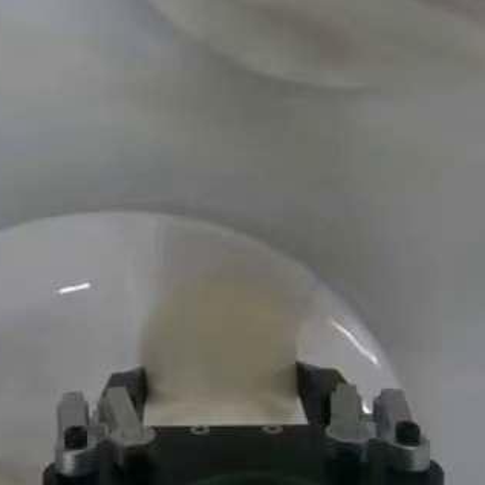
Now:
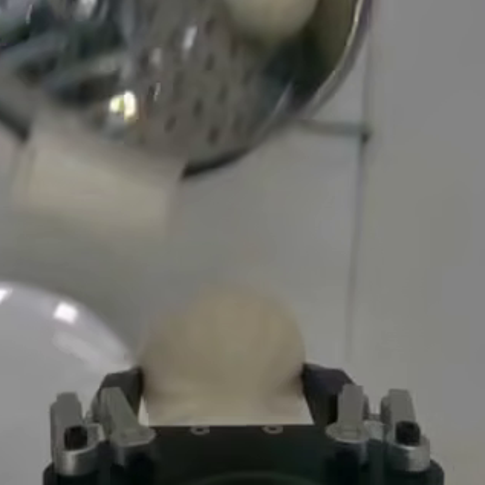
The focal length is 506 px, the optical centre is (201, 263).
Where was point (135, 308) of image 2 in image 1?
[375, 277]
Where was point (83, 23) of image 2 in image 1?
out of view
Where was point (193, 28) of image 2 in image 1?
out of view
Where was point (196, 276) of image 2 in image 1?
[474, 226]
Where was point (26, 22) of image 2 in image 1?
out of view
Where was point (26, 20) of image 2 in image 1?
out of view
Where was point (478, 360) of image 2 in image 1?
out of view
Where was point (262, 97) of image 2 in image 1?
out of view
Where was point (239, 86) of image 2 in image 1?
out of view
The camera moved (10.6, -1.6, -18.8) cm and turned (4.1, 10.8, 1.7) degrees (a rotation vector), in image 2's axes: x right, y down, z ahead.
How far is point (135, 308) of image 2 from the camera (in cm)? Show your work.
Match in image 1: (375, 277)
Lens distortion: small
Without the rotation = (375, 277) rotated by (-4.1, -10.8, -1.7) degrees = (275, 308)
Parallax in x = 275 - 135 = 140 px
Pixels from centre = 275 - 201 = 74 px
Depth = (focal length * move right - pixels from centre * move ahead) / parallax = (506 * 10.6 - 74 * (-18.8)) / 140 = (5363.6 - (-1391.2)) / 140 = 6754.8 / 140 = 48.2 cm
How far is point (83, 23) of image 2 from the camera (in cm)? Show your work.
Match in image 1: out of view, so can't triangulate
Estimated depth: about 32.7 cm
